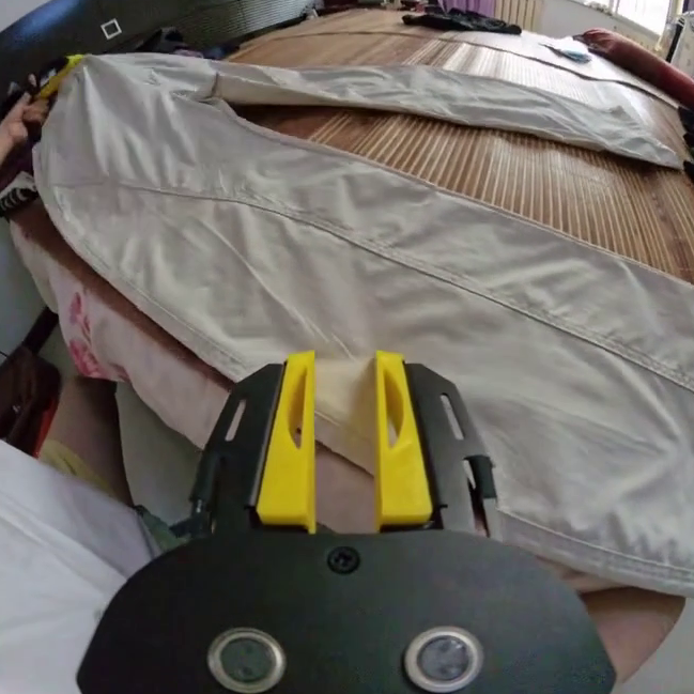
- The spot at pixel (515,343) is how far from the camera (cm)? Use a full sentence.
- The spot at pixel (515,343) appears at a camera distance of 19.3 centimetres.
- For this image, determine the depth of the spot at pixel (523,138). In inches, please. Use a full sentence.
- The spot at pixel (523,138) has a depth from the camera of 12.3 inches.
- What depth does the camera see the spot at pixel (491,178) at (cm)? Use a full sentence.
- The spot at pixel (491,178) lies at roughly 27.5 centimetres from the camera.
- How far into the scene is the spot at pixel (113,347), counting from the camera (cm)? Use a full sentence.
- From the viewpoint of this photo, the spot at pixel (113,347) is 28.1 centimetres away.
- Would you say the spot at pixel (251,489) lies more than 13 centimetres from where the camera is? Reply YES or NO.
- NO.
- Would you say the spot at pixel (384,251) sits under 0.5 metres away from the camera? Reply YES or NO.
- YES.
